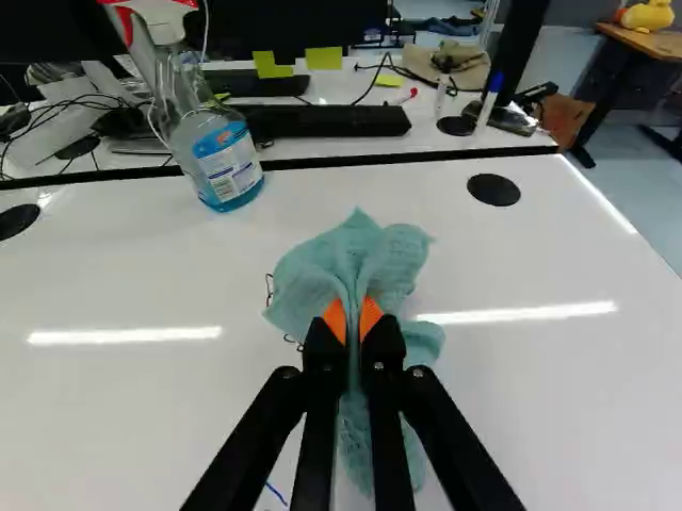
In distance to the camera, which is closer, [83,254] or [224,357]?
[224,357]

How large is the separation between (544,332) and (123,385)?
1.528 ft

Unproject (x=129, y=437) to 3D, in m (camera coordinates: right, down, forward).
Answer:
(-0.206, 0.161, 0.230)

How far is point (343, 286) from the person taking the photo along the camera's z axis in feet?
0.499

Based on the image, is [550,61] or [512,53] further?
[550,61]

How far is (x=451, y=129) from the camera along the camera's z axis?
1.833 feet

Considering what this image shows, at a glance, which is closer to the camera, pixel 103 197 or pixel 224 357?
pixel 224 357

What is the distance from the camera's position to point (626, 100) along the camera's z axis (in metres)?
1.928

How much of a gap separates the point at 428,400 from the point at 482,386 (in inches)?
7.67

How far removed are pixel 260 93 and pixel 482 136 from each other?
1.825ft

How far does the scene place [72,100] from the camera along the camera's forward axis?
49.8cm

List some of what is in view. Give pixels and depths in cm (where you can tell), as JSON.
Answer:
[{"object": "round black cap", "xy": [494, 188], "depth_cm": 44.5}, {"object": "white table", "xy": [555, 245], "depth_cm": 37.1}, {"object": "spray bottle", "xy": [221, 144], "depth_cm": 34.6}, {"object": "green towel", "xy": [400, 261]}, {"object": "black keyboard", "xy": [326, 119], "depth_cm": 52.9}]

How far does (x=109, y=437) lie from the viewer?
0.230 meters

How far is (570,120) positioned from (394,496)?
8.137 feet

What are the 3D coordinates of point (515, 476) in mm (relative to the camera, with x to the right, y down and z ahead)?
(144, 185, 216)

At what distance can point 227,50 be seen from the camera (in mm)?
459

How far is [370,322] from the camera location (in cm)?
13.9

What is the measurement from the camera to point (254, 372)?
10.52 inches
